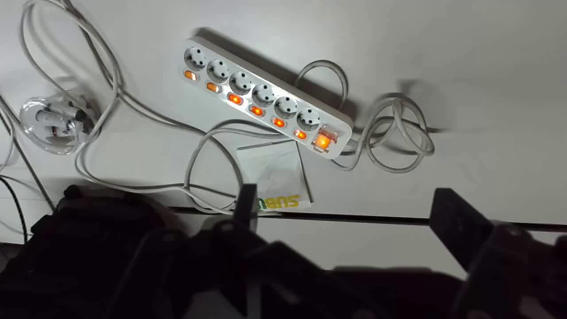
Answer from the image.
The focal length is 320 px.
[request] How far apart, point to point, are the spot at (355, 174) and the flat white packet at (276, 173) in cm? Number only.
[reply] 15.6
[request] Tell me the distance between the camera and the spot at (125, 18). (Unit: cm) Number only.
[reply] 56.1
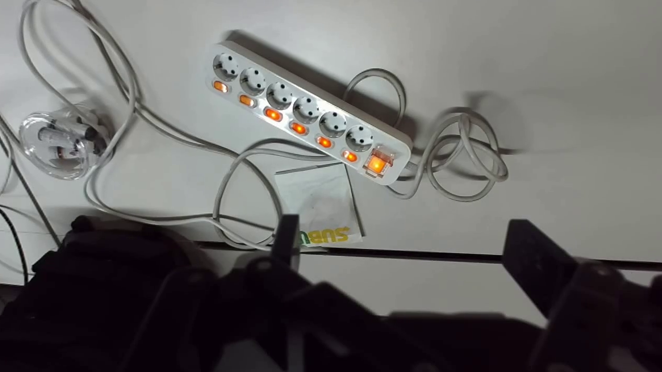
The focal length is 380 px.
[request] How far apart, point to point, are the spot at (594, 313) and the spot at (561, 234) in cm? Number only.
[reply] 61.1
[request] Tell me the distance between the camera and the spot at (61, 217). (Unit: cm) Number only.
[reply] 80.8
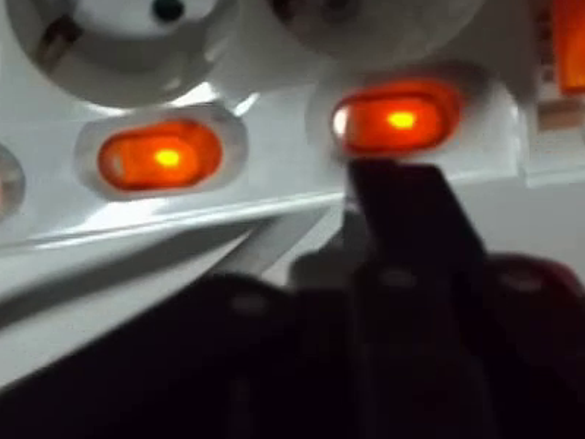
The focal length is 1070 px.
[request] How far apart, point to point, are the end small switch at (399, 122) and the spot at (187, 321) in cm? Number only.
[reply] 8.1
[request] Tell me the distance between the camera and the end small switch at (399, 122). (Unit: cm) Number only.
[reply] 18.8
